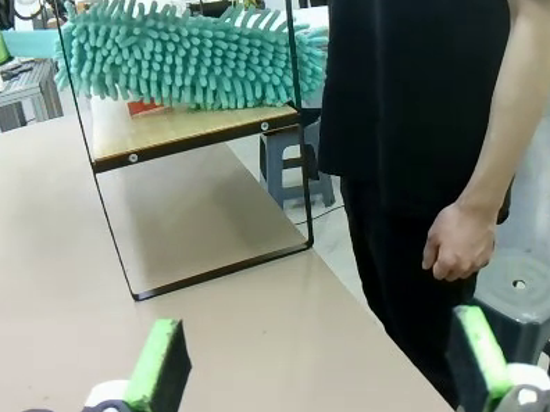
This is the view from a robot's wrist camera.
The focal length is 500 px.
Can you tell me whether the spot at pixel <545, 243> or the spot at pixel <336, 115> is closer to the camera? spot at pixel <336, 115>
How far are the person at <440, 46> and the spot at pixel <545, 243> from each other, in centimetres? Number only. 183.8
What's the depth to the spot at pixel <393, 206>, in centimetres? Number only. 64.3
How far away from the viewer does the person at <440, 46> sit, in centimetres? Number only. 51.8
